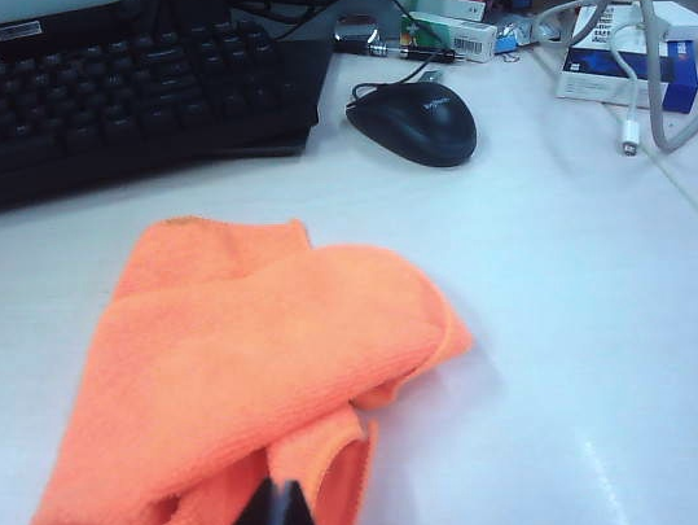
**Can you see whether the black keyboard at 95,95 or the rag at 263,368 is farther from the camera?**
black keyboard

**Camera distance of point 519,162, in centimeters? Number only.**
39.6

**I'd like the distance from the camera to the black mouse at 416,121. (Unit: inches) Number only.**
15.4

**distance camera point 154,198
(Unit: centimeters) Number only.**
38.0

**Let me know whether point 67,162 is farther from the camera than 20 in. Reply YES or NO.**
NO

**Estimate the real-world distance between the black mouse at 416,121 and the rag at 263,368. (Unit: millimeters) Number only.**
228

